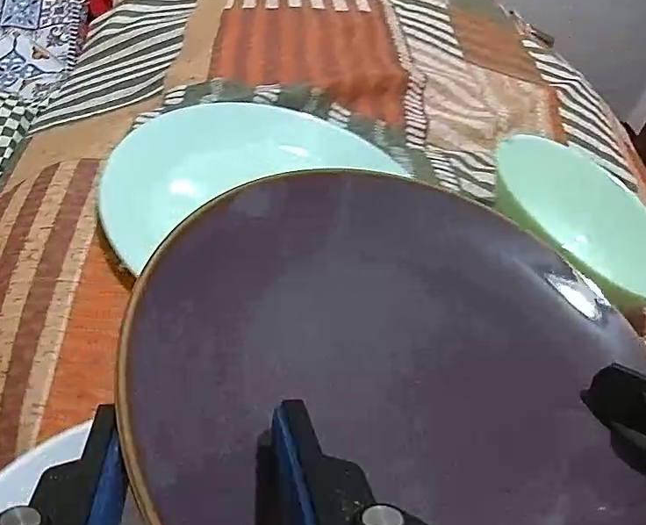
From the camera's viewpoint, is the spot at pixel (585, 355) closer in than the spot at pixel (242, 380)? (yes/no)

No.

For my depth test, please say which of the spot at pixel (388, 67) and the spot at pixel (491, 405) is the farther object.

The spot at pixel (388, 67).

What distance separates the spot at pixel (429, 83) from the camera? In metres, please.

0.473m.

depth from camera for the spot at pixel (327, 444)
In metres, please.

0.133m.

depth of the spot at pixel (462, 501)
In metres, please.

0.137m.

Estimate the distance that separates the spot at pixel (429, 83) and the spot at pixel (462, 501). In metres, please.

0.410m.

